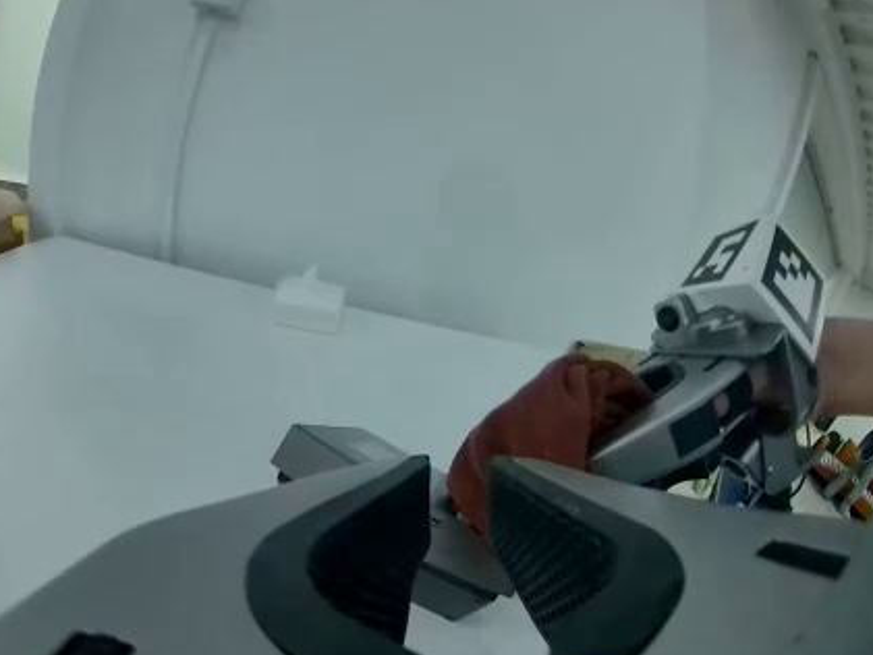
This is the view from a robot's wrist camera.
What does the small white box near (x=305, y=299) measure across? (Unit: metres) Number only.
0.102
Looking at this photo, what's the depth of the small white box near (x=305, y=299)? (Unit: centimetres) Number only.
42.4
